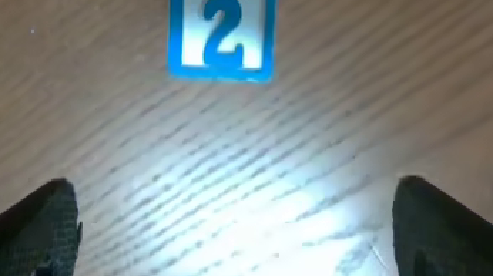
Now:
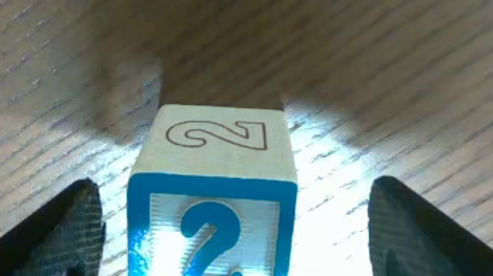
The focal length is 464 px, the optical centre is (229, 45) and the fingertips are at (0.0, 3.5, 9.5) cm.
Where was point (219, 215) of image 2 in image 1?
[228, 3]
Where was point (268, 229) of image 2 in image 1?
[259, 14]
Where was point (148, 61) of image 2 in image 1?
out of view
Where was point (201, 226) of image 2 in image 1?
[216, 13]
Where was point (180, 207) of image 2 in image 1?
out of view
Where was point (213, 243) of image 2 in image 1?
[223, 26]
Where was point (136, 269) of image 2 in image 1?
[174, 49]
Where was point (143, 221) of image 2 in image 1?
[179, 11]
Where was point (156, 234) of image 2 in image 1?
[187, 20]
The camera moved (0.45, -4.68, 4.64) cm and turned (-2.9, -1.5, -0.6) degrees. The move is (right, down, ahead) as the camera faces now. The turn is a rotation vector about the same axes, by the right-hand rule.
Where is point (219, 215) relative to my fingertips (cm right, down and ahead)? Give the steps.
In image 1: (228, 3)
Lens distortion: small
Without the rotation = (228, 3) rotated by (2.9, 1.5, 0.6) degrees = (241, -21)
Shift in y = -21 - 215 = -236 px
Pixels from centre = -21 - 45 = -66 px
Depth = (focal length · move down - pixels from centre · move ahead) / shift = (464 · (-4.68) - (-66) · 4.64) / (-236) = (-2171.52 - (-306.24)) / (-236) = -1865.28 / (-236) = 7.9 cm
Right of the camera = (x - centre x) · depth / focal length = (219 - 229) · 7.9 / 464 = -0.2 cm
Down from the camera = (y - centre y) · depth / focal length = (215 - 45) · 7.9 / 464 = 2.9 cm
From the fingertips = (right, down, depth) - fingertips = (-0.2, 2.9, 7.9) - (0.0, 3.5, 9.5) = (-0.2, -0.6, -1.6) cm
If I closed now, would that point be between the fingertips? maybe
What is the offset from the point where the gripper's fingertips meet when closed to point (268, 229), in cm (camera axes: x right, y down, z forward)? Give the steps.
In image 1: (259, 14)
Lens distortion: small
Without the rotation = (259, 14) rotated by (2.9, 1.5, 0.6) degrees = (272, -9)
Shift in y = -9 - 229 = -238 px
Pixels from centre = -9 - 45 = -54 px
Depth = (focal length · move down - pixels from centre · move ahead) / shift = (464 · (-4.68) - (-54) · 4.64) / (-238) = (-2171.52 - (-250.56)) / (-238) = -1920.96 / (-238) = 8.1 cm
Right of the camera = (x - centre x) · depth / focal length = (268 - 229) · 8.1 / 464 = 0.7 cm
Down from the camera = (y - centre y) · depth / focal length = (229 - 45) · 8.1 / 464 = 3.2 cm
From the fingertips = (right, down, depth) - fingertips = (0.7, 3.2, 8.1) - (0.0, 3.5, 9.5) = (0.7, -0.3, -1.4) cm
If I closed now, would that point be between the fingertips? yes
